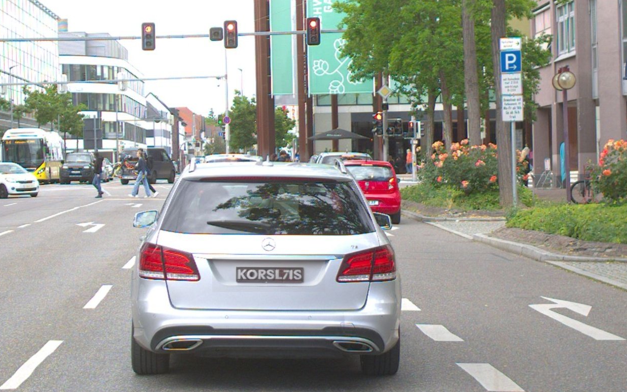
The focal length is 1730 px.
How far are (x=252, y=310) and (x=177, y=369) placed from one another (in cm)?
107

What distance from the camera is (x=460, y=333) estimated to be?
1516 centimetres

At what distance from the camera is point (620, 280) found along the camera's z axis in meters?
21.6

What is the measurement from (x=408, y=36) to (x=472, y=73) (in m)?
3.43

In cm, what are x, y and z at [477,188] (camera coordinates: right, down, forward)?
(417, -18, 4420)

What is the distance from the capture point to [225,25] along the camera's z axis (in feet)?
209

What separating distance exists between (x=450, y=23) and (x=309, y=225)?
139 feet

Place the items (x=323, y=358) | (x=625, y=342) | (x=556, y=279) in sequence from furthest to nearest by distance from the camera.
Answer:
(x=556, y=279) → (x=625, y=342) → (x=323, y=358)

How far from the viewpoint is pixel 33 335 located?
1466cm

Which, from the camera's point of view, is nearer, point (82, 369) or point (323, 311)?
point (323, 311)

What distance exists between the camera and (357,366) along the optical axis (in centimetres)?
1095

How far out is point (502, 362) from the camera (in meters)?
13.1

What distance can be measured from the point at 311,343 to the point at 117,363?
107 inches

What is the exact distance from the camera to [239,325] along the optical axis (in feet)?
35.0

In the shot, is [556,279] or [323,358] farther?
[556,279]

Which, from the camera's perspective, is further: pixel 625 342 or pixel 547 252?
pixel 547 252

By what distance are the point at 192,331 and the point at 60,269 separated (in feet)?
41.6

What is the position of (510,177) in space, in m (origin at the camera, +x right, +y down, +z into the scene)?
(4.94, -0.46, 43.69)

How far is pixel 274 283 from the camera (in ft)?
35.4

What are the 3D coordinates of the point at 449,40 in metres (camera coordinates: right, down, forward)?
(4.00, -4.53, 50.89)

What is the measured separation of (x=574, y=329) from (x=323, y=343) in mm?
5431

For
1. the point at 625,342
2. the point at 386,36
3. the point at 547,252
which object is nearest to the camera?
the point at 625,342

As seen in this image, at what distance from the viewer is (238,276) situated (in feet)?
35.0
